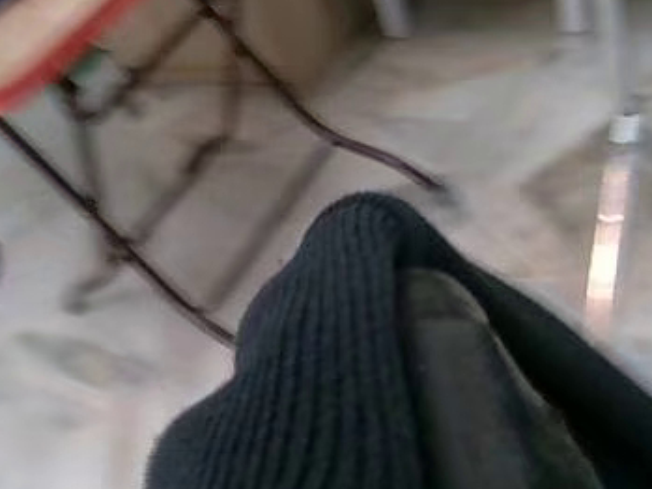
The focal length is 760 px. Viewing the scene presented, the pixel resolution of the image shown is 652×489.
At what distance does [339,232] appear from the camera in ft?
0.277

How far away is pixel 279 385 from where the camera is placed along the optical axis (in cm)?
6.6

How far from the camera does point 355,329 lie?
0.070 metres

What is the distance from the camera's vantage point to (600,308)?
90.4 centimetres

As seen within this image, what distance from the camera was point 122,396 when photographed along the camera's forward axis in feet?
3.984

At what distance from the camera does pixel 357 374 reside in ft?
0.217

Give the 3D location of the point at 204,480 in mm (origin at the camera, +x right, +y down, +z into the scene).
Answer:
(-11, 21, 67)

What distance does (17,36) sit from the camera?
1.661 ft

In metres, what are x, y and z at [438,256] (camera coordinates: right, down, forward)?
(0.013, 0.002, 0.091)

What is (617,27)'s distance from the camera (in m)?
0.807

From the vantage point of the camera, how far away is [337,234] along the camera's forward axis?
0.276 feet
